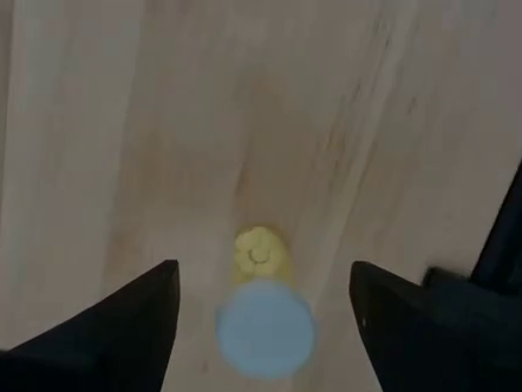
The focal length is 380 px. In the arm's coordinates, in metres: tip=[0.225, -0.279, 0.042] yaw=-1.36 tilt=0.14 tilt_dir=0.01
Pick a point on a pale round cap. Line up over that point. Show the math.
Pale round cap: pixel (262, 325)
Spot straight below the gripper: (271, 283)
Error right in the picture ~ -0.003 m
Error up in the picture ~ -0.005 m
Picture right, in the arm's axes = (cos(yaw), sin(yaw)) = (cos(-1.36), sin(-1.36)) = (0.209, -0.978)
Picture up, in the arm's axes = (-sin(yaw), cos(yaw)) = (0.978, 0.209)
Move = error right * picture right + error up * picture up = -0.003 * (0.209, -0.978) + (-0.005) * (0.978, 0.209) = (-0.006, 0.002) m
New position = tip + move = (0.225, -0.279) + (-0.006, 0.002) = (0.219, -0.277) m
Length of the move = sqrt((-0.006)**2 + 0.002**2) = 0.006 m
Already lined up (within 0.02 m)? 0.006 < 0.02, so yes
